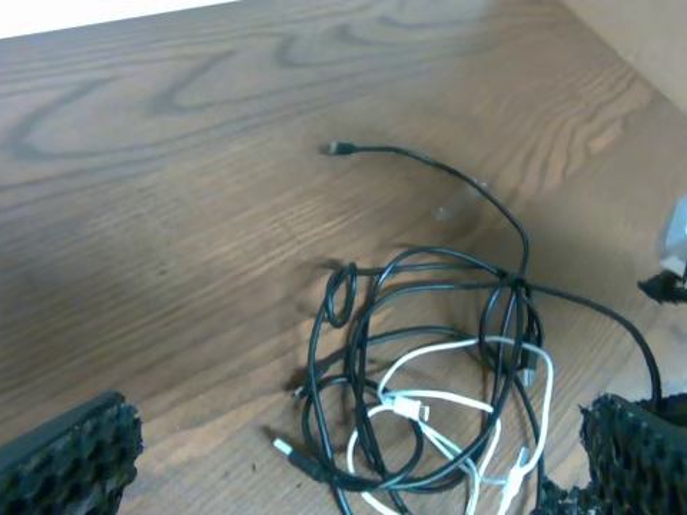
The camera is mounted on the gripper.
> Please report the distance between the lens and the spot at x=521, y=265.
0.422m
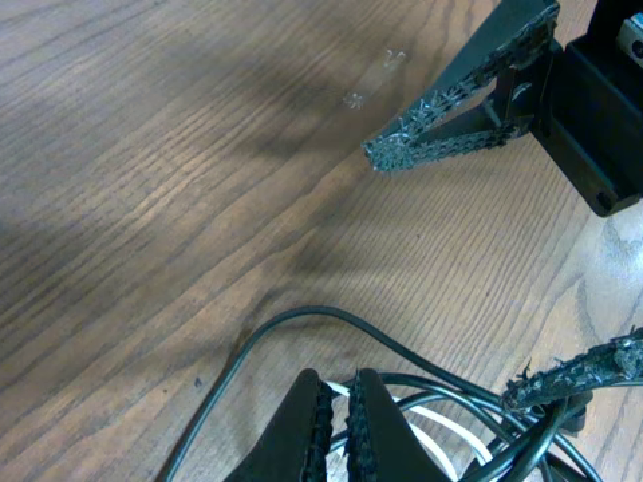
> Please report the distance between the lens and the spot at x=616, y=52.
0.145m
